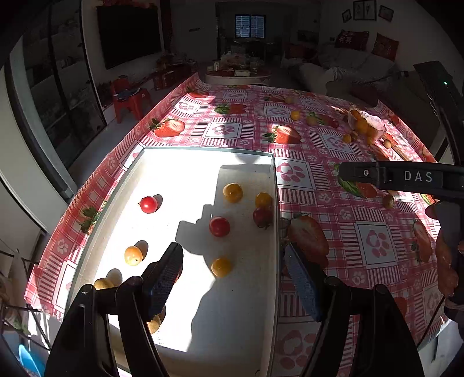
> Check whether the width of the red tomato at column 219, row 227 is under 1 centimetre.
no
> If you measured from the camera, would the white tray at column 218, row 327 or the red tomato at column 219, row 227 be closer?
the white tray
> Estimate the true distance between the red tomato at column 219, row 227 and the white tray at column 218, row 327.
approximately 10.4 centimetres
